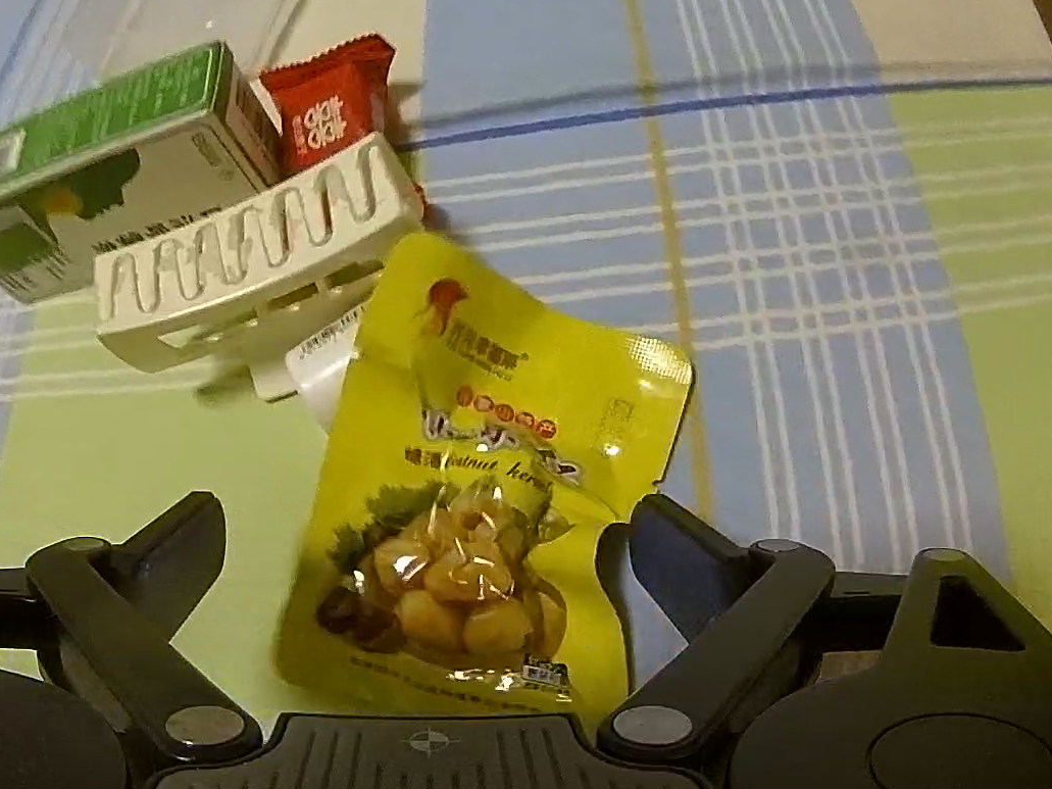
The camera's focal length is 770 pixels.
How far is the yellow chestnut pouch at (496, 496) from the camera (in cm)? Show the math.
Actual span ≈ 6.6 cm
Endpoints: (325, 453), (610, 525)
Span in pixels = √((610 - 325)² + (525 - 453)²) = 294 px
Distance from the camera = focal length · actual span / span in pixels = 770 · 6.6 / 294 = 17.3 cm
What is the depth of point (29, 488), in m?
0.222
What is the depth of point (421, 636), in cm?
15.8
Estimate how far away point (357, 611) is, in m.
0.164
